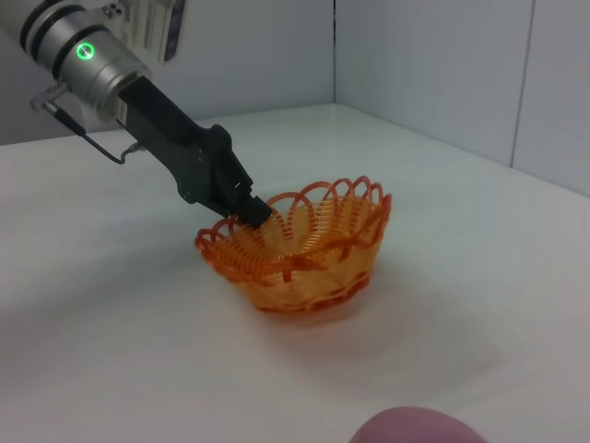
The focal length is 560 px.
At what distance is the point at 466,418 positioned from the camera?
283 mm

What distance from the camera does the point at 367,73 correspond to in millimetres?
843

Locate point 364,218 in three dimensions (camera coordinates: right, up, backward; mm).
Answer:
(48, 3, -422)

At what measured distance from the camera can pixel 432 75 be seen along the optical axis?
2.319ft

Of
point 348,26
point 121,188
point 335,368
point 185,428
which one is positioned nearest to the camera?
point 185,428

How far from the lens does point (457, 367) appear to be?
1.045ft

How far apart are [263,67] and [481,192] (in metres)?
0.455

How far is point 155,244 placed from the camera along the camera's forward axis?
472mm

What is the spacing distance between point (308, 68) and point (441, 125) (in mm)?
289

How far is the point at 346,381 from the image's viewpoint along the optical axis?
1.017ft

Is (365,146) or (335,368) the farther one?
(365,146)

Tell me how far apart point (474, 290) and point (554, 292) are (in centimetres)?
5.4

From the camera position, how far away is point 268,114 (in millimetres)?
881

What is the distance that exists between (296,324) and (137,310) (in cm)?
10.9

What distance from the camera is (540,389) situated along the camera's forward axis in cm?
30.2

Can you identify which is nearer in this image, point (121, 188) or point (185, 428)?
point (185, 428)

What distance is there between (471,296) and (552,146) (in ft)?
0.841

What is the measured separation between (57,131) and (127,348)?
0.574m

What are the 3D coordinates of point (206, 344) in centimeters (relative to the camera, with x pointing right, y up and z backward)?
(-5.8, -7.5, -34.3)

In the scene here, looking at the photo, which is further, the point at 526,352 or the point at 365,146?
the point at 365,146

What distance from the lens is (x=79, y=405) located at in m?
0.298

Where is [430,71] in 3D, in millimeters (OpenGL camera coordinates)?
(163, 192, -711)

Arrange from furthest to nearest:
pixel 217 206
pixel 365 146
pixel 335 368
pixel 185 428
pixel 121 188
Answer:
pixel 365 146 > pixel 121 188 > pixel 217 206 > pixel 335 368 > pixel 185 428
